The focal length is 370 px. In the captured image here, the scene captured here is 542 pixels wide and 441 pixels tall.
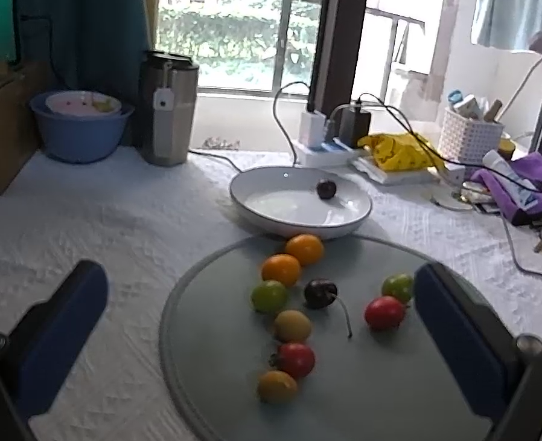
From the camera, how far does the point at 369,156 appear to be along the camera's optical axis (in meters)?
0.64

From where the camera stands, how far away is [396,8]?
2.02 m

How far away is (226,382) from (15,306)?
0.18 metres

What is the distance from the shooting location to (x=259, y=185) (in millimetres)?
502

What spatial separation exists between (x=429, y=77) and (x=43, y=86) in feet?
7.61

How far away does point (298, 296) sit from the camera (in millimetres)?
334

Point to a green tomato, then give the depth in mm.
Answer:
[268, 295], 301 mm

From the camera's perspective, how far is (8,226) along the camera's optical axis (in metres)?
0.33

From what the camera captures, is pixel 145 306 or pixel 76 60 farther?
pixel 76 60

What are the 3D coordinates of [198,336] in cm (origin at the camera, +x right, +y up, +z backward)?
(-5.5, -9.3, -27.9)

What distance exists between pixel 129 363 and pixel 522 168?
70.9 cm

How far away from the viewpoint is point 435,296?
0.10 meters

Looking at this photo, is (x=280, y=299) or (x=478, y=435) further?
(x=280, y=299)

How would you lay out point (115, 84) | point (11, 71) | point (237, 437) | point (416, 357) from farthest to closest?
1. point (115, 84)
2. point (11, 71)
3. point (416, 357)
4. point (237, 437)

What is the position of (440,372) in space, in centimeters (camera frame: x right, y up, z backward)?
(13.7, -12.9, -26.3)

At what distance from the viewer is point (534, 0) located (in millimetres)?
1168

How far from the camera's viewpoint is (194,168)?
0.56m

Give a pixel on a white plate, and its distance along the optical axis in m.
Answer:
(301, 201), 0.495 m

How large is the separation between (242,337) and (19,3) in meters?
0.60

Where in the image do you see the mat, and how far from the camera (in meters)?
[404,406], 0.236 meters

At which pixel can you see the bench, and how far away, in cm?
[18, 254], 30.5 cm
